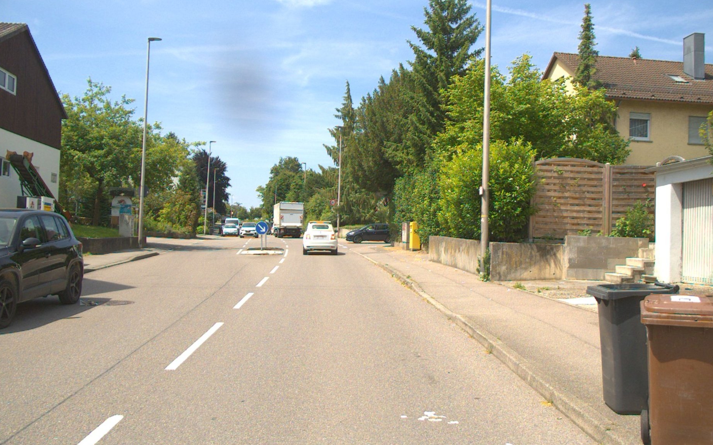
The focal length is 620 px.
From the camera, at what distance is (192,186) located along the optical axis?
56.0 metres

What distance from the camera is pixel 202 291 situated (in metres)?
13.5

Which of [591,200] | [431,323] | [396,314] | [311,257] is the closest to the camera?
[431,323]

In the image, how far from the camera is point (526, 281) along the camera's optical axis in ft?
47.7

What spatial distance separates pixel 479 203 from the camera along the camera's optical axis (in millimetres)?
15700

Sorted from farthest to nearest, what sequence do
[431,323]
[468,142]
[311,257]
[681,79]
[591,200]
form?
[681,79] > [311,257] > [468,142] > [591,200] > [431,323]

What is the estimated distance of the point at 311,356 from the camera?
697 cm

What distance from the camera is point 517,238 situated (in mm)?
15610

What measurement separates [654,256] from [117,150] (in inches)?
1034

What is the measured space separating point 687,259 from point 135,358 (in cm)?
1165

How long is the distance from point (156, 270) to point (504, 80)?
12942mm

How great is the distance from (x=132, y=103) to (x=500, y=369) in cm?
3048

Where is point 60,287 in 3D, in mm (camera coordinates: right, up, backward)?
(-5016, -1058, -10570)

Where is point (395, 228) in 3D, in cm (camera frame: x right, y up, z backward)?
(214, -34, -3429)

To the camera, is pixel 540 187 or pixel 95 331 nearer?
pixel 95 331

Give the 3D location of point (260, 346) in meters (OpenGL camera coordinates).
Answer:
(-1.18, -1.45, -7.63)

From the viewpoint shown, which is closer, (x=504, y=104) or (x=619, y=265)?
(x=619, y=265)

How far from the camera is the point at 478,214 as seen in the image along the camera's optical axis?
52.4 ft

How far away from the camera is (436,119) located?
2937cm

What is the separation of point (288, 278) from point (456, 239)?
539cm

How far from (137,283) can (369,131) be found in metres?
20.6

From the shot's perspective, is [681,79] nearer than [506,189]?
No

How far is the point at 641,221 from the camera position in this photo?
602 inches
